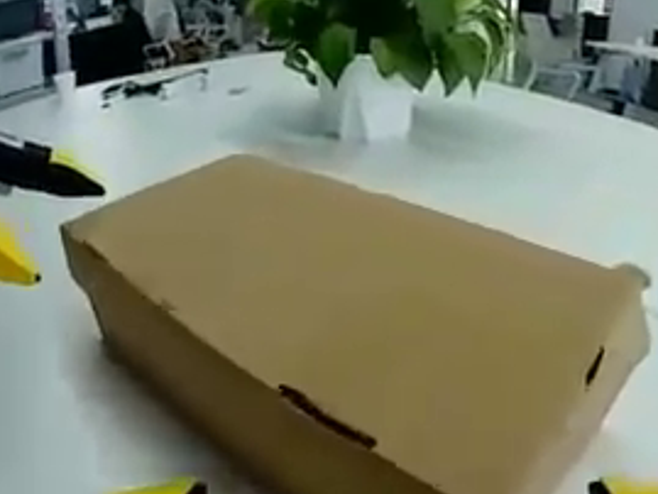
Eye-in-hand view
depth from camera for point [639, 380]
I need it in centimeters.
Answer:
27.1 cm.
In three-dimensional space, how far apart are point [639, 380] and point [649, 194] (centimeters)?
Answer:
36.5 cm.
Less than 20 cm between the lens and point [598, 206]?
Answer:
No.
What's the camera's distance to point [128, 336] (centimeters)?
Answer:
28.2 cm.
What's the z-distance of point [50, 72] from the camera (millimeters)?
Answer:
2064 mm.
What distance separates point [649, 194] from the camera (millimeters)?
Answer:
539 mm.
